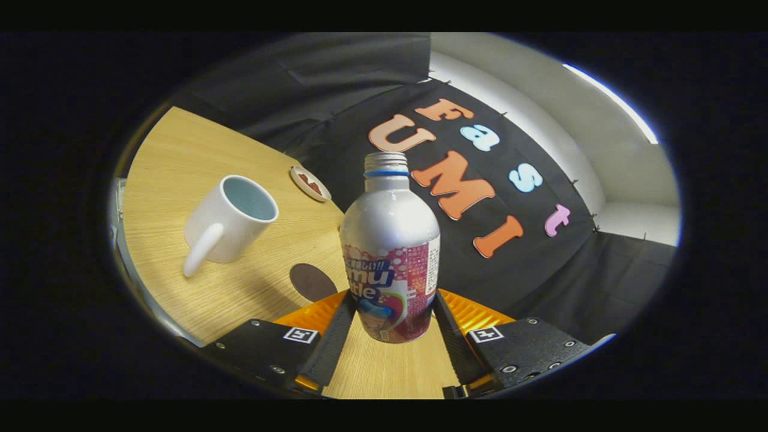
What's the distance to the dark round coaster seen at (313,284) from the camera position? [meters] Approx. 0.315 m.
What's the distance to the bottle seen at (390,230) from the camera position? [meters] Approx. 0.103 m.
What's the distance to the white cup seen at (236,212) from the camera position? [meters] Approx. 0.130 m.
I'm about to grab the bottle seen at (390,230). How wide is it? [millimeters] Approx. 59 mm.
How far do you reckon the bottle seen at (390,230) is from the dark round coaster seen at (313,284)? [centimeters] Approx. 27.9 cm.
